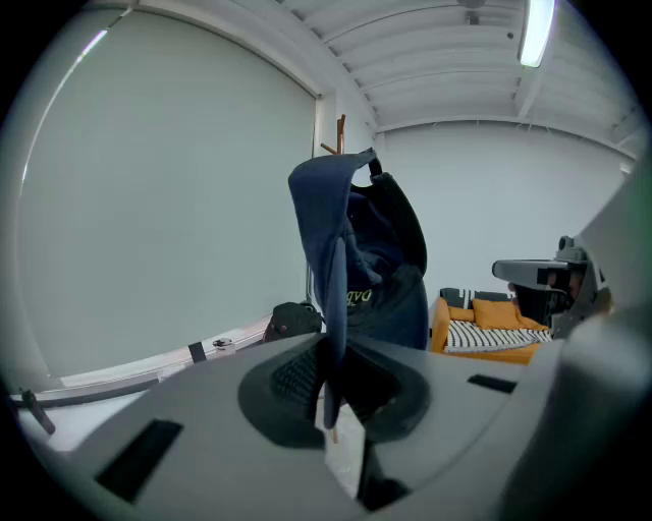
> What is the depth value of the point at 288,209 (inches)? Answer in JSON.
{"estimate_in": 40.1}
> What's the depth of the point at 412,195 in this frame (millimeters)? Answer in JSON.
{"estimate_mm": 1580}
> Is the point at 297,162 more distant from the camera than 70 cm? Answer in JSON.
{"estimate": true}
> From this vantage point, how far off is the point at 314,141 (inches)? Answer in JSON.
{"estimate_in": 42.6}
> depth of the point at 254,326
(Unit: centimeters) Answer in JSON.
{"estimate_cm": 97.8}
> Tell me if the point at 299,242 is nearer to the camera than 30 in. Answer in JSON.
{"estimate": false}
